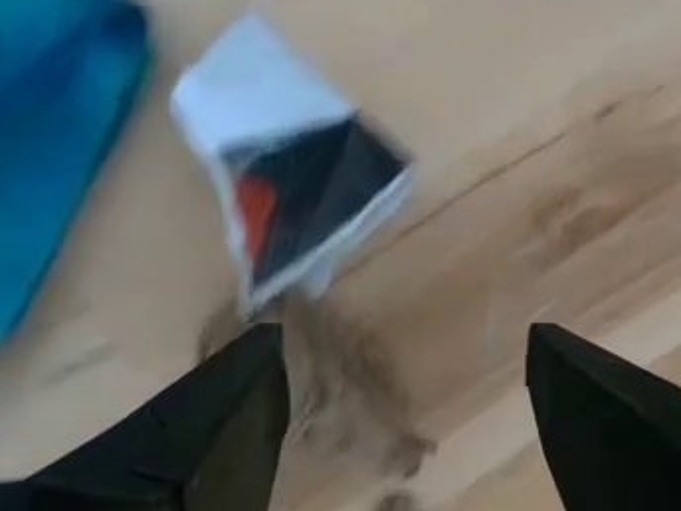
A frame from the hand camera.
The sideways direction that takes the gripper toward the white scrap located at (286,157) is left.
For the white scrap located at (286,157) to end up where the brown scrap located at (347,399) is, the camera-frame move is 17 millimetres to the right, 73 millimetres down and 24 millimetres forward.
